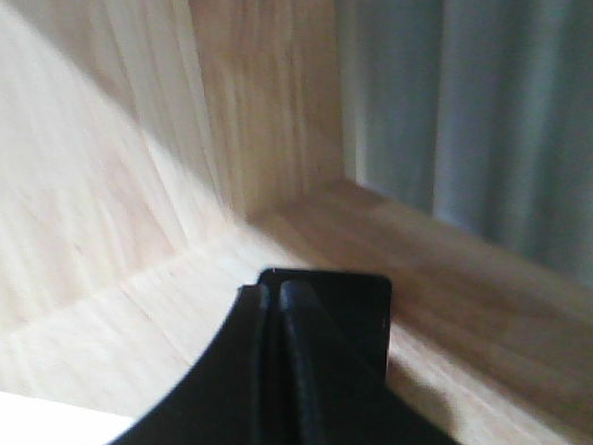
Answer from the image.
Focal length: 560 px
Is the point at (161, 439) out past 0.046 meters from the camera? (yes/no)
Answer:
yes
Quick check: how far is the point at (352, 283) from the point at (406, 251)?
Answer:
0.05 meters
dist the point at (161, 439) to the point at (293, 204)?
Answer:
0.36 meters
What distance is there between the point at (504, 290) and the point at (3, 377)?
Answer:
0.27 meters
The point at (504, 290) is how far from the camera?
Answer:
0.33 meters
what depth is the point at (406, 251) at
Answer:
0.37 meters
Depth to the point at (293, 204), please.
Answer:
0.42 meters
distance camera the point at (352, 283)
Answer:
0.33 meters
